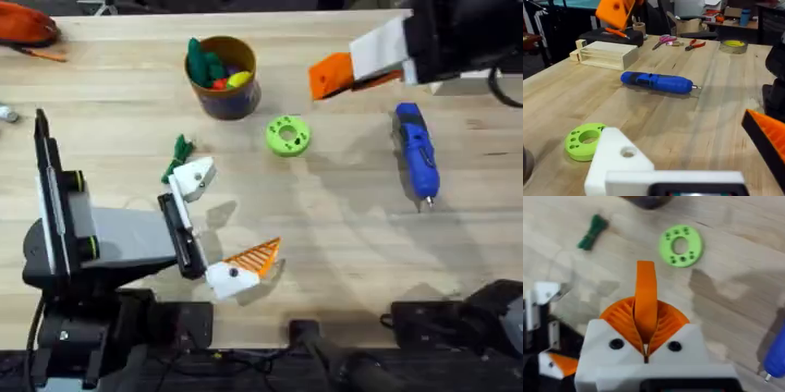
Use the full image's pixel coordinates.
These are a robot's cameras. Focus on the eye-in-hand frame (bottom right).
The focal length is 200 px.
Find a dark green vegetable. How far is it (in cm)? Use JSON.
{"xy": [590, 233], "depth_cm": 48.7}
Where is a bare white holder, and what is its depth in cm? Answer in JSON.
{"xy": [546, 294], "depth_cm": 34.0}
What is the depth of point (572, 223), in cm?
53.4
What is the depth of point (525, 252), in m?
0.603
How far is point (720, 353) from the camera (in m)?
0.409
